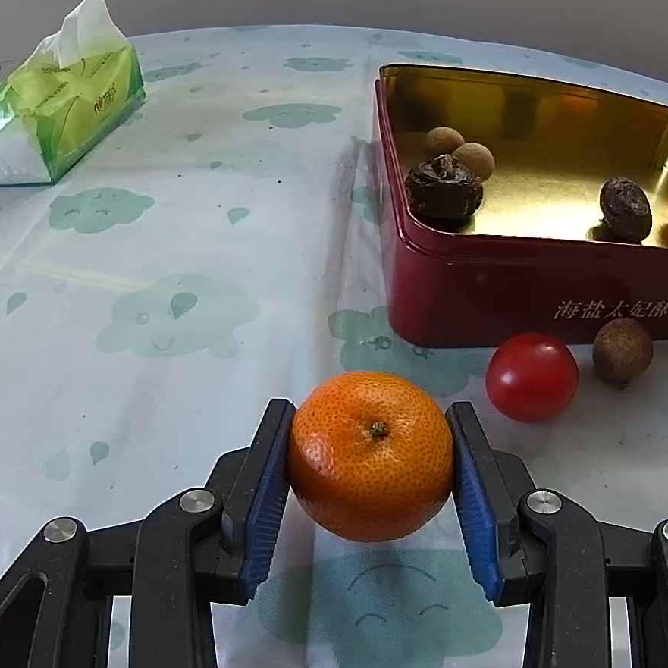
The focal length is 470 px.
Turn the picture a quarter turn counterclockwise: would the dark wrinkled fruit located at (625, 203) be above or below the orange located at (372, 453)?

above

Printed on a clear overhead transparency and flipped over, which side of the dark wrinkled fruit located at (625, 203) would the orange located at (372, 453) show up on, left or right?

right

